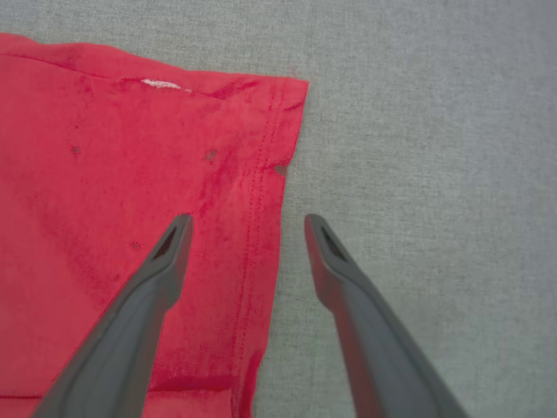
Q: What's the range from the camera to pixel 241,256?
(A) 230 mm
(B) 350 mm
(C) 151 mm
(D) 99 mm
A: C
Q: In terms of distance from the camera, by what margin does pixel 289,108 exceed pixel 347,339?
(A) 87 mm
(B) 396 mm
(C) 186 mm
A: A
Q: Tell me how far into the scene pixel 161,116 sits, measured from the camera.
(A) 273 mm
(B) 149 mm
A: B
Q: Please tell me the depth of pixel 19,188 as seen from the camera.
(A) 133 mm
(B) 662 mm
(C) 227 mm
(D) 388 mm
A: A
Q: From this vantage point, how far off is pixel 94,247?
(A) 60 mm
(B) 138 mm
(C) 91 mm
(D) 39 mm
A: B
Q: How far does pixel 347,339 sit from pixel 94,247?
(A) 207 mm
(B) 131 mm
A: B
